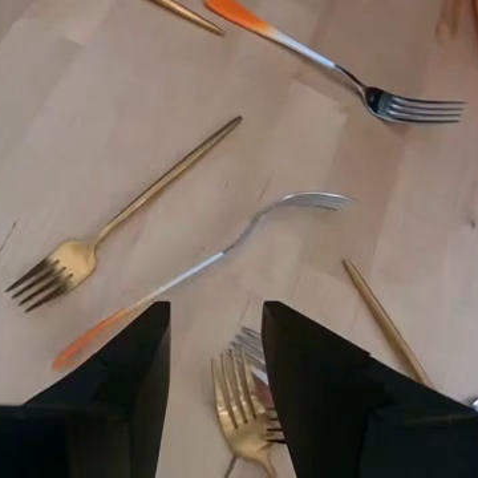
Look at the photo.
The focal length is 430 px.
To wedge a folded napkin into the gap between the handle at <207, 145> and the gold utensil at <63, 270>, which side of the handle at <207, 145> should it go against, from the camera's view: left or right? Left
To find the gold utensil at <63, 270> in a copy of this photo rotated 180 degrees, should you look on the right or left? Right
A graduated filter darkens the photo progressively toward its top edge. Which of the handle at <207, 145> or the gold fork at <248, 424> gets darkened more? The handle
